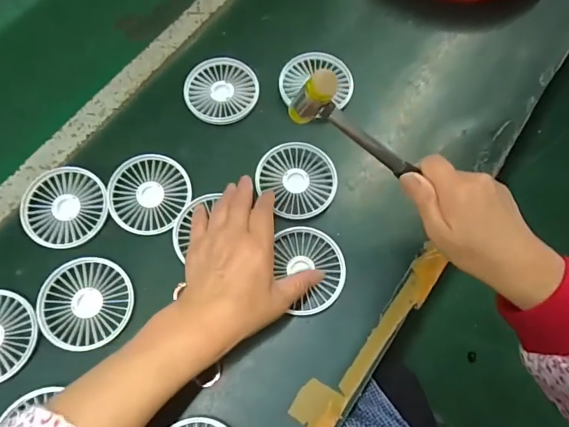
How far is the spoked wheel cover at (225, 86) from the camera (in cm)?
49.7
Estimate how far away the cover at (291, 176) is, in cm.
45.2
